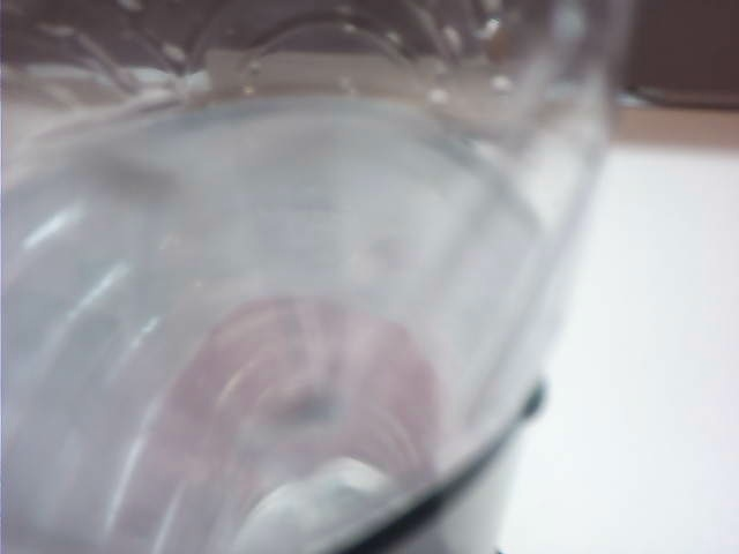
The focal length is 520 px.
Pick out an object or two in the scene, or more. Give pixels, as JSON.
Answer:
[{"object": "clear bottle wall", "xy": [289, 289]}]

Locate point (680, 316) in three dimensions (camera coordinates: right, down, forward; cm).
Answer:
(16.3, 2.2, 28.3)

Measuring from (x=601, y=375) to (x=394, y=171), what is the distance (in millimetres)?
305

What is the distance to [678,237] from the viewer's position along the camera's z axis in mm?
346

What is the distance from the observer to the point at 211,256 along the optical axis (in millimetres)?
388

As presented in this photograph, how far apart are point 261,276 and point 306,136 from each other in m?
0.237

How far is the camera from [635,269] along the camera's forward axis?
0.319 meters

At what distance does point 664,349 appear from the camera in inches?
10.41

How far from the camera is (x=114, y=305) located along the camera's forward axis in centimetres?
34.3

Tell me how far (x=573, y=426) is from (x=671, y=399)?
0.163ft

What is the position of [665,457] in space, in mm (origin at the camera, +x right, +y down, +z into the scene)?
(118, 74, 214)

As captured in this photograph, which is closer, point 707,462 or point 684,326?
point 707,462

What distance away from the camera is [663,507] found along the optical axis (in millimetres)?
197

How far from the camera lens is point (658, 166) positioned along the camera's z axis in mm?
430

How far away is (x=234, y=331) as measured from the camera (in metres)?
0.329

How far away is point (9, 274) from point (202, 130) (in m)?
0.257

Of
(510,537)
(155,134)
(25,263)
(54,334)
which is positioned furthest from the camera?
(155,134)

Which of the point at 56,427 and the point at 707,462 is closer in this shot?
the point at 707,462
